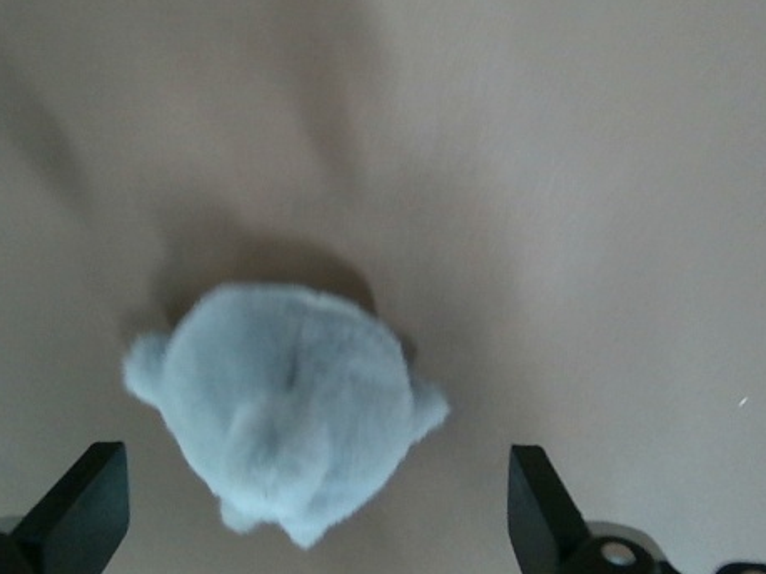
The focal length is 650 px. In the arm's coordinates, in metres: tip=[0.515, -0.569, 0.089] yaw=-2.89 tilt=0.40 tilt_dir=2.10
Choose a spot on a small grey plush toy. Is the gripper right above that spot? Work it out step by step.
Small grey plush toy: at (284, 392)
Going straight down, the gripper lands at: (307, 347)
Gap right in the image ≈ -0.009 m
Gap up in the image ≈ -0.009 m
Image right, in the arm's axes = (cos(yaw), sin(yaw)) = (cos(-2.89), sin(-2.89)) = (-0.969, -0.249)
Image up, in the arm's axes = (-sin(yaw), cos(yaw)) = (0.249, -0.969)
Move = gap right × image right + gap up × image up = -0.009 × (-0.969, -0.249) + (-0.009) × (0.249, -0.969) = (0.006, 0.011) m
Goal = tip + move = (0.515, -0.569) + (0.006, 0.011) = (0.521, -0.558) m
Distance to move = √(0.006² + 0.011²) = 0.013 m
Lined up (within 0.02 m)? 0.013 < 0.02, so yes
